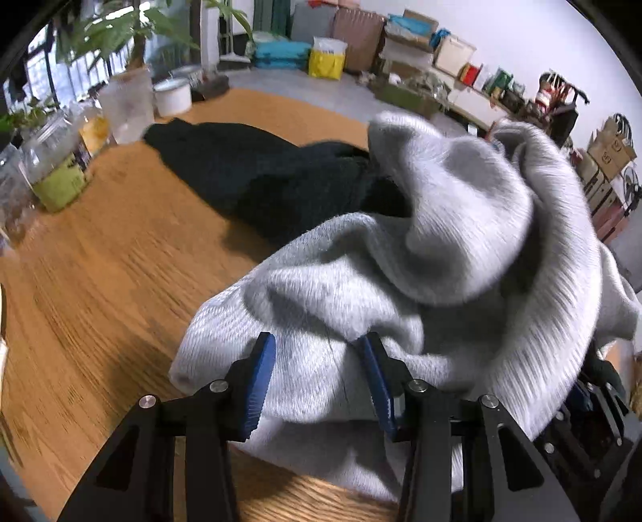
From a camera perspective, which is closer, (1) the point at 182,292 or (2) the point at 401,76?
(1) the point at 182,292

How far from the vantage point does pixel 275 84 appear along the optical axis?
4.467 feet

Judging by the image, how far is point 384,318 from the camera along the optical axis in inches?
4.21

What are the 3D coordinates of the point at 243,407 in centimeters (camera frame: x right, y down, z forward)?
(-2.3, 4.1, 6.5)

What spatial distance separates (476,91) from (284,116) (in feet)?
6.181

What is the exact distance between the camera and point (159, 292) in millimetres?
185

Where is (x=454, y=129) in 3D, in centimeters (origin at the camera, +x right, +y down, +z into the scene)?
(101.8, -108.3, 141.6)

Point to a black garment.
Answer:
[272,181]

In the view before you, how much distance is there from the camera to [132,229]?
0.208m

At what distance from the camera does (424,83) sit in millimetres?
1209

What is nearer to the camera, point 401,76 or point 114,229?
point 114,229

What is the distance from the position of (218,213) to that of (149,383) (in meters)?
0.174

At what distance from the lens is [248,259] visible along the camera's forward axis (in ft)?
0.695

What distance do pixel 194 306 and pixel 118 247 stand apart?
121 millimetres

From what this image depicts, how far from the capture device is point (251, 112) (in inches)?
13.59

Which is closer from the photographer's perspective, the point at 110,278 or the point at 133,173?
the point at 110,278

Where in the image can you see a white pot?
(172,94)

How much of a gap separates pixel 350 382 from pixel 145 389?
16.2 cm

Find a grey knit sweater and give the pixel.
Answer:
(421,272)

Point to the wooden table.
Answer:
[101, 282]

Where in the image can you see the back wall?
[503, 32]

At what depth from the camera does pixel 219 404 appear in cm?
6.5
